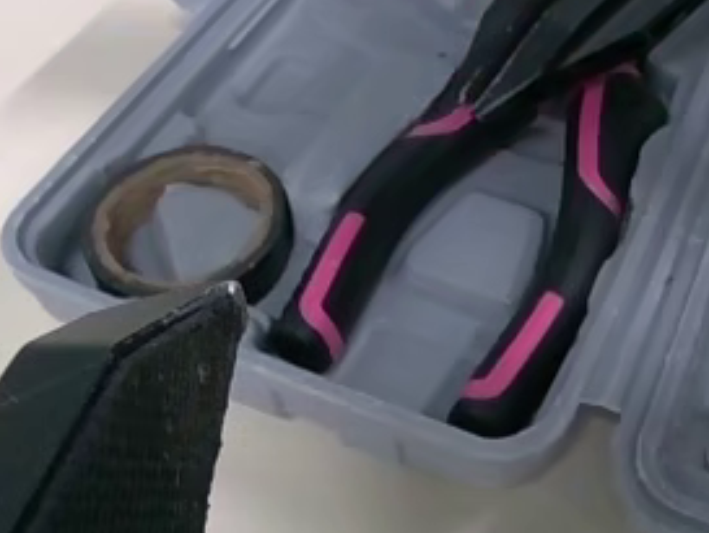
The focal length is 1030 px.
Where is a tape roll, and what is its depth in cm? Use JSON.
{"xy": [227, 172], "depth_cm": 22.7}
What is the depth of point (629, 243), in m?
0.216
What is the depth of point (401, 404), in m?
0.198
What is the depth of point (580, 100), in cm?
23.6
